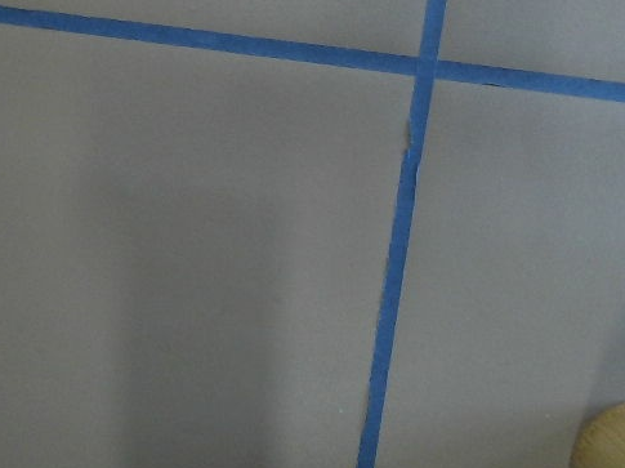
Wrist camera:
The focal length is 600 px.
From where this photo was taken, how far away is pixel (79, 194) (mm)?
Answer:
334 mm
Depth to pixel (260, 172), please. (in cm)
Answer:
32.9 cm
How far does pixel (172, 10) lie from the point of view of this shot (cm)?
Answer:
32.3 cm
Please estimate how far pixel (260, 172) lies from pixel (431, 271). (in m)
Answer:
0.109 m
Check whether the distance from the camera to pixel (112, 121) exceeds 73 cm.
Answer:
nope
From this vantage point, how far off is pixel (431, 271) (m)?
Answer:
0.332 m
